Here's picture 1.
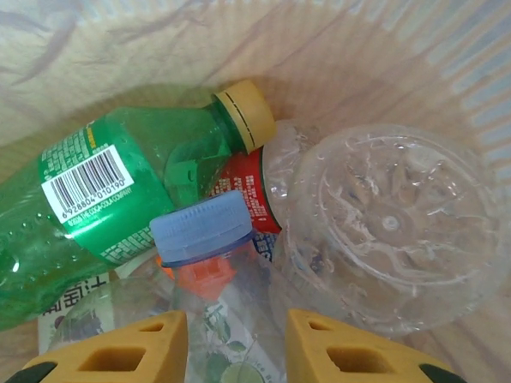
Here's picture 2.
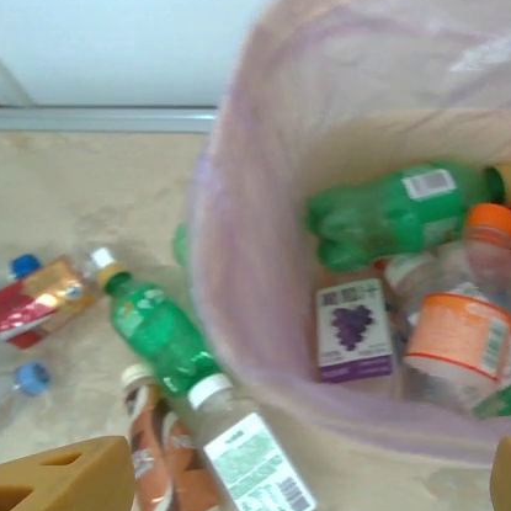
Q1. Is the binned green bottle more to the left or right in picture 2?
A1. right

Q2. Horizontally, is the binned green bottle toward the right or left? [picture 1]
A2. left

